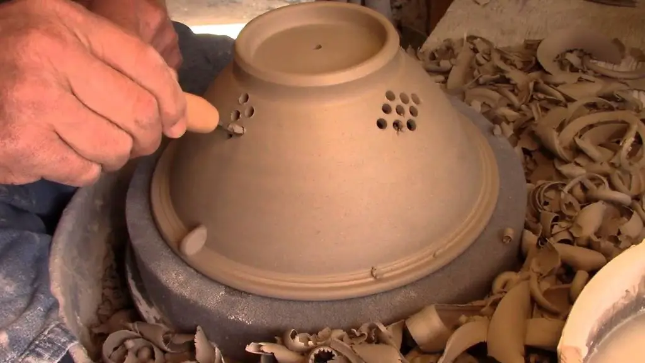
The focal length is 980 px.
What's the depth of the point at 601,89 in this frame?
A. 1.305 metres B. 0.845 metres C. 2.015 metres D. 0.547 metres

B.

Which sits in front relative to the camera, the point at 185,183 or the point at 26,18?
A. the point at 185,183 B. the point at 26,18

B.

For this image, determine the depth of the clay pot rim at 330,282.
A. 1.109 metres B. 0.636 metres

B.

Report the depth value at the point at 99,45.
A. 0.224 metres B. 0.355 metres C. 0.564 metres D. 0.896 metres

C.

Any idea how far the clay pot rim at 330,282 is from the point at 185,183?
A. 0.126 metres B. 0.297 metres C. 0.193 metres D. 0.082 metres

A.

